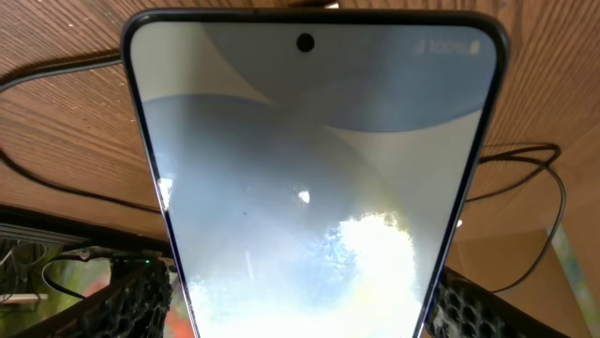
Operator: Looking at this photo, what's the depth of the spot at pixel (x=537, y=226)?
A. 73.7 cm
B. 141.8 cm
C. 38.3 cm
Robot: A
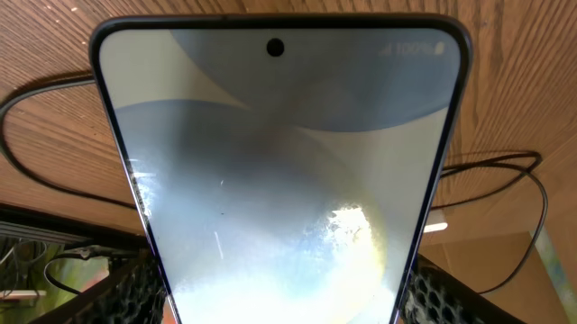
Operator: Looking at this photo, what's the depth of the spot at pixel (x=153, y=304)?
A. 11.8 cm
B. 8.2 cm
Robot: B
